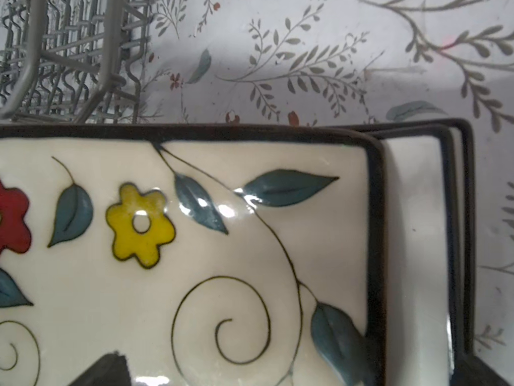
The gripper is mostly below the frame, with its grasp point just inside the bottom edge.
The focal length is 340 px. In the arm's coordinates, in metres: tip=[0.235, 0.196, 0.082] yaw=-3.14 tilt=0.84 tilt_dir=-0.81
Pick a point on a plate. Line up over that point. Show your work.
Plate: pixel (189, 247)
Where the gripper would land: (334, 347)
Gap right in the image ≈ -0.055 m
Gap up in the image ≈ 0.030 m
Image right, in the arm's axes = (cos(yaw), sin(yaw)) = (cos(-3.14), sin(-3.14)) = (-1.000, -0.002)
Image up, in the arm's axes = (-sin(yaw), cos(yaw)) = (0.002, -1.000)
Move = gap right × image right + gap up × image up = -0.055 × (-1.000, -0.002) + 0.030 × (0.002, -1.000) = (0.055, -0.030) m
New position = tip + move = (0.235, 0.196) + (0.055, -0.030) = (0.290, 0.166) m
Distance to move = √(0.055² + (-0.030)²) = 0.063 m
Lined up to begin with (within 0.02 m)? 0.063 ≥ 0.02, so no
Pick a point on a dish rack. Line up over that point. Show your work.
Dish rack: pixel (54, 92)
Where the gripper would land: (334, 347)
Gap right in the image ≈ -0.338 m
Gap up in the image ≈ 0.163 m
Image right, in the arm's axes = (cos(yaw), sin(yaw)) = (cos(-3.14), sin(-3.14)) = (-1.000, -0.002)
Image up, in the arm's axes = (-sin(yaw), cos(yaw)) = (0.002, -1.000)
Move = gap right × image right + gap up × image up = -0.338 × (-1.000, -0.002) + 0.163 × (0.002, -1.000) = (0.338, -0.162) m
New position = tip + move = (0.235, 0.196) + (0.338, -0.162) = (0.573, 0.034) m
Distance to move = √(0.338² + (-0.162)²) = 0.375 m
Lined up to begin with (within 0.02 m)? 0.375 ≥ 0.02, so no
